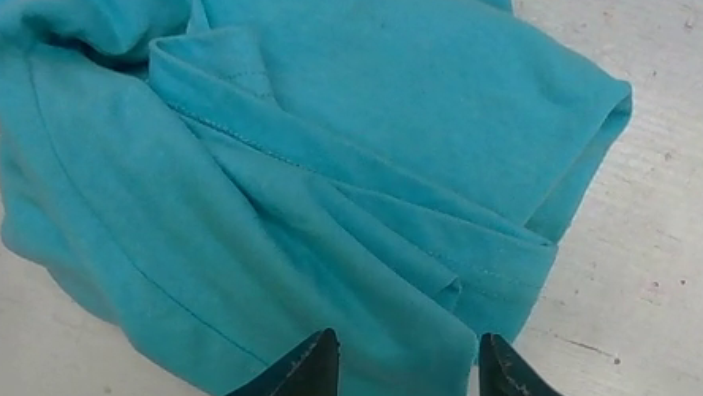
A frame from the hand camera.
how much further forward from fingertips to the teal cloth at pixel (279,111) 63 millimeters.
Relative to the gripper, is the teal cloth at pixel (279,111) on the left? Yes.
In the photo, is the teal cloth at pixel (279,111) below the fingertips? No.
